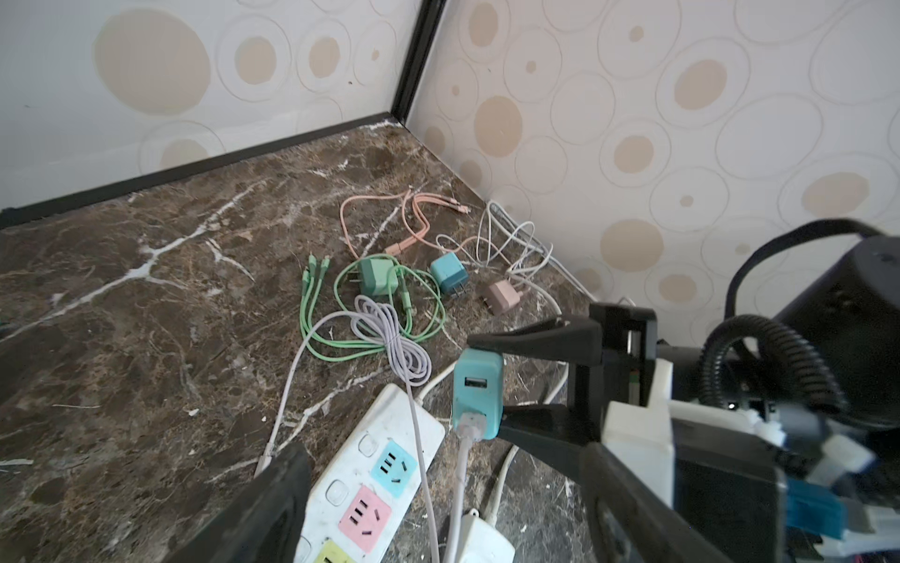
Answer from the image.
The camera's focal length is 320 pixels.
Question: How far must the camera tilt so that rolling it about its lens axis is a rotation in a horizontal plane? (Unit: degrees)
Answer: 43 degrees.

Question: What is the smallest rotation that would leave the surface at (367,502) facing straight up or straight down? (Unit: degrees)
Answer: 5 degrees.

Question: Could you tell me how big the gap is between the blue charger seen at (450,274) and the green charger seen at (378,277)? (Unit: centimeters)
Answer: 6 centimeters.

